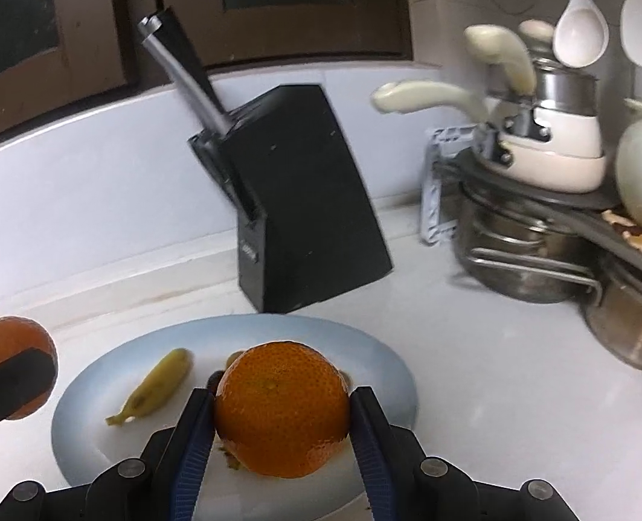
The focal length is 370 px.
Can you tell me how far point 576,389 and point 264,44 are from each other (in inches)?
20.71

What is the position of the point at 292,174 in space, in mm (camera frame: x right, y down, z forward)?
(-25, -78, 330)

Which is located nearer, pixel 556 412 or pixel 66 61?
pixel 556 412

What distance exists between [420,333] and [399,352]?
0.118 ft

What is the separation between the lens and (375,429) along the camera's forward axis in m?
0.088

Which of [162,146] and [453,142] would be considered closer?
[162,146]

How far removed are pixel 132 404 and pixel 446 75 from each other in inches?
21.80

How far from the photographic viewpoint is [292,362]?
110mm

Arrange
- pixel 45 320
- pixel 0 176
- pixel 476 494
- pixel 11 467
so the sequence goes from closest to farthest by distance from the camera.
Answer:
pixel 476 494 < pixel 11 467 < pixel 0 176 < pixel 45 320

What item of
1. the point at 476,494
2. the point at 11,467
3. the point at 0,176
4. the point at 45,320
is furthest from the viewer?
the point at 45,320

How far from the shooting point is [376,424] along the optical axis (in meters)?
0.091

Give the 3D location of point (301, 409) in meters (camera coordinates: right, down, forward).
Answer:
(-0.005, 0.042, 0.099)

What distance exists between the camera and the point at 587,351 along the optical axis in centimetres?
31.6

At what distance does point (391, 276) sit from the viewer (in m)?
0.458

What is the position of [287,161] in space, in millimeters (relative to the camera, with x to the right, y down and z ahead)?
(-28, -88, 323)

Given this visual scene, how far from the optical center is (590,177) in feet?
1.045

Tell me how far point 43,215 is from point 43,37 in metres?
0.219

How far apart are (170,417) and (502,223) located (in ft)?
1.259

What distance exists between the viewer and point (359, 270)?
0.424 m

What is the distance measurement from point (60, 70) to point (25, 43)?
71 millimetres

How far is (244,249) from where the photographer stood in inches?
15.42

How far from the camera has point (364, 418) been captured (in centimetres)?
9.5

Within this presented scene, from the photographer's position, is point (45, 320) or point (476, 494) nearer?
point (476, 494)
